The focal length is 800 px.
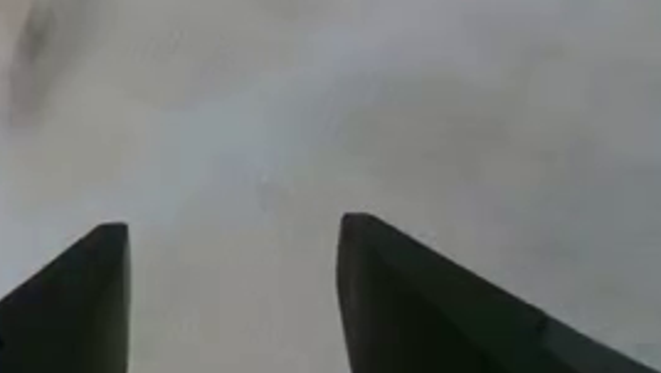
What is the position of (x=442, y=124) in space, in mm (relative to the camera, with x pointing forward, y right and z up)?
(182, 23, 14)

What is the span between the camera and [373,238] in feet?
0.328

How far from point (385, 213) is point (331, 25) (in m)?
0.043

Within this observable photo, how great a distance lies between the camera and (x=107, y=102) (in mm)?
181

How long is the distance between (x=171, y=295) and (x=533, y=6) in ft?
0.333

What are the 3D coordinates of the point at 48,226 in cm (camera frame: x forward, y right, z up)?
(18.2, -6.7, -1.0)

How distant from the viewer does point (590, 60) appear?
0.181 metres

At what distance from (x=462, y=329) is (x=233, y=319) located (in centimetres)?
11.1

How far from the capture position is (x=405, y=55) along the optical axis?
181 mm

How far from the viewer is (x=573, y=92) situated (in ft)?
0.593

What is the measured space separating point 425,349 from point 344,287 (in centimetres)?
2.4

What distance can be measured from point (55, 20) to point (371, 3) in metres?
0.073

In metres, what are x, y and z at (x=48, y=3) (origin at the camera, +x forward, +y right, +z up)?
(0.177, -0.066, 0.043)

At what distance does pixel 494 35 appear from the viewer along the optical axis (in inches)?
7.12

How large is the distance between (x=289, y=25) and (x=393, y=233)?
9.0 cm

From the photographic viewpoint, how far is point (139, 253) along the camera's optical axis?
179 millimetres

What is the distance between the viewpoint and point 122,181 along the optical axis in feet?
0.593

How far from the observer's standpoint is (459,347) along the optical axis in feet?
0.253

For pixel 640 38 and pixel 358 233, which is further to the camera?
pixel 640 38
